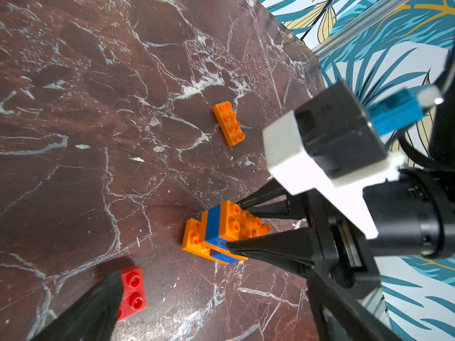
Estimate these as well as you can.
Seen from the camera, the red square plastic brick lies at a depth of 15.6cm.
From the wrist cam's viewpoint, getting the tool on the red square plastic brick means going down.
